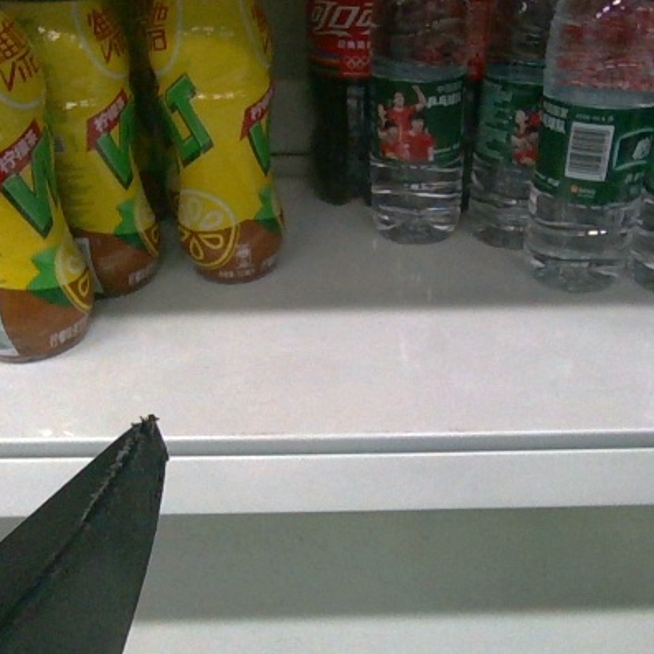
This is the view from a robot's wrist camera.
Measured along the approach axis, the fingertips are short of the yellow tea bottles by twenty-two centimetres.
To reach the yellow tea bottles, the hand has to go left.
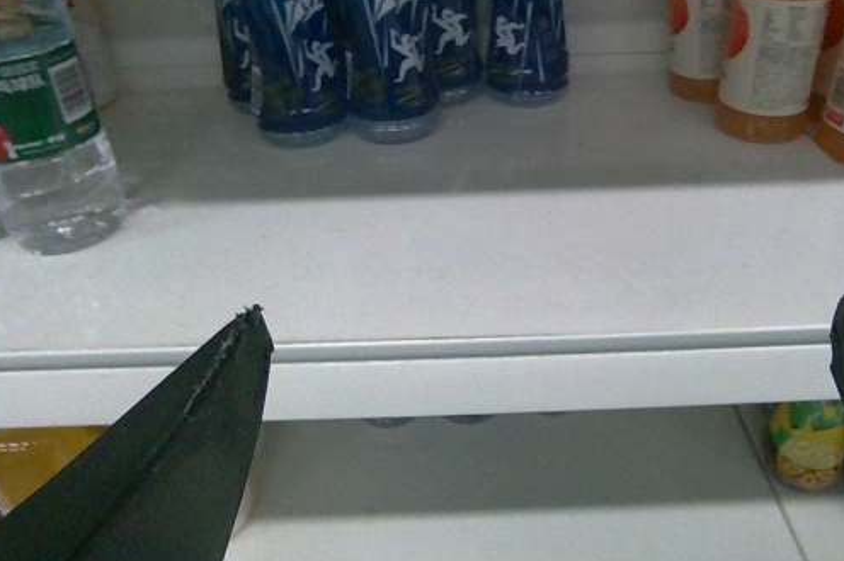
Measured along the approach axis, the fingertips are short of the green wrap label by twenty-five centimetres.
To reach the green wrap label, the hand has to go left.
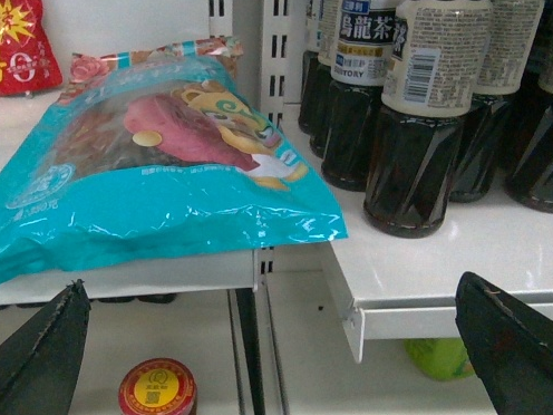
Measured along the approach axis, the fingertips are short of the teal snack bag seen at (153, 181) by fifteen centimetres.
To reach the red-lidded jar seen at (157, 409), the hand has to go left.
